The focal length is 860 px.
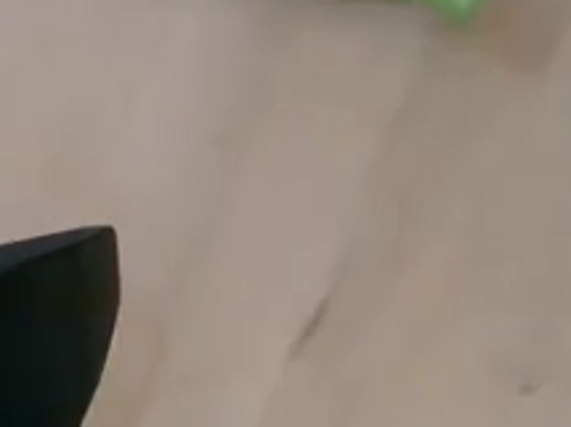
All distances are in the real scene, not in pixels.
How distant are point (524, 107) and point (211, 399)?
17.2 centimetres

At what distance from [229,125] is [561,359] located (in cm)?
16.3

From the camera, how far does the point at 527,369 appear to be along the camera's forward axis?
0.354 metres

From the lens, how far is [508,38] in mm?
326

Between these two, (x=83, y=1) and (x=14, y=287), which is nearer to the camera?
(x=14, y=287)

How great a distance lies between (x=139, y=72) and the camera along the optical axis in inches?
13.13

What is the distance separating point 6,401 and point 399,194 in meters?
0.264

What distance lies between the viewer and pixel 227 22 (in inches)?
12.91

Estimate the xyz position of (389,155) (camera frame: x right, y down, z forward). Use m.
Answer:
(0.041, -0.023, 0.337)

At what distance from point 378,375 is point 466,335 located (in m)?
0.039

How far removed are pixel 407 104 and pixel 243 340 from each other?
11.6 cm

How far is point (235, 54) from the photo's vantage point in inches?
13.02

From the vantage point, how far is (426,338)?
352 mm

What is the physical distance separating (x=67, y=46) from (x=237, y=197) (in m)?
0.089

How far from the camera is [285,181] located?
13.41 inches

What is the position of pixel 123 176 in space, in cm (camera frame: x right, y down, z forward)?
(-6.4, -1.5, 34.2)

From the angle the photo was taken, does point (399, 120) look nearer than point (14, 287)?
No

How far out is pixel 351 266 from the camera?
13.65 inches

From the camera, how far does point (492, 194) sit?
339mm

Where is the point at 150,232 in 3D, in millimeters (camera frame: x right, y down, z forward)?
(-54, 7, 347)

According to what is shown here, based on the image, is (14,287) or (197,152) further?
(197,152)
